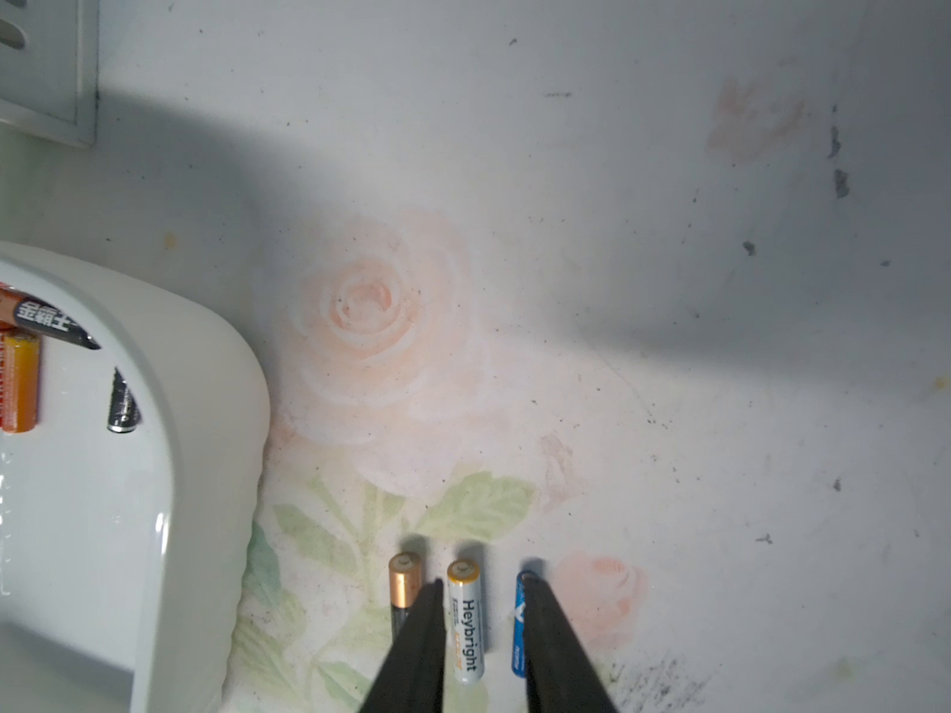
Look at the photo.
Which is the closer one to the gripper tips, the yellow battery located at 22,345 or the white battery located at 466,612?
A) the white battery
B) the yellow battery
A) the white battery
